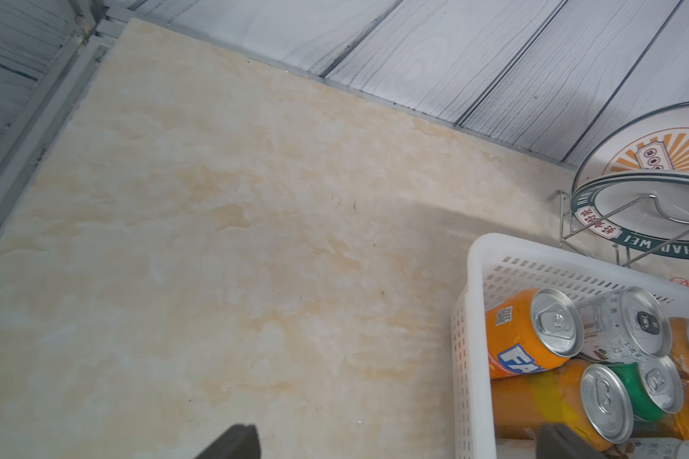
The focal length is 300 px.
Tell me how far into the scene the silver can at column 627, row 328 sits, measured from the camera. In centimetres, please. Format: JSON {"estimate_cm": 23.3}
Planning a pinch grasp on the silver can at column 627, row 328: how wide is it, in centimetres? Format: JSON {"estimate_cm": 6.9}
